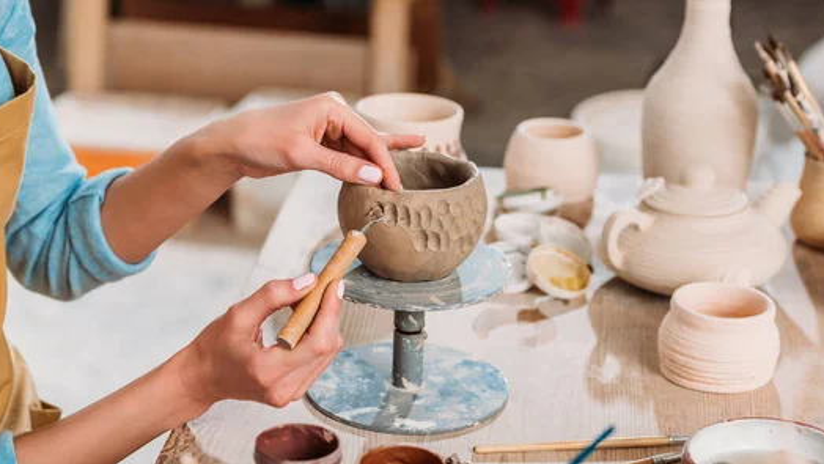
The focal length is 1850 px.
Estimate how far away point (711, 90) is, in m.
1.658
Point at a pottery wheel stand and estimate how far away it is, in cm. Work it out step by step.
Location: (409, 360)
Opposite edges: (360, 427), (492, 249)
Apparent span = sqrt((492 - 360)^2 + (427 - 249)^2) = 222 px
Actual span: about 16.3 cm
Distance = focal length * actual span / apparent span = 1850 * 16.3 / 222 = 135.8 cm
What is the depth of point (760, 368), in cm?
138.3
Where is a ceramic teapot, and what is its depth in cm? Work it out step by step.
Location: (697, 233)
Opposite edges: (599, 244), (785, 220)
Apparent span = sqrt((785 - 599)^2 + (244 - 220)^2) = 188 px
Actual span: about 15.3 cm
Distance = focal length * actual span / apparent span = 1850 * 15.3 / 188 = 150.6 cm
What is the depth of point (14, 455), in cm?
127.8
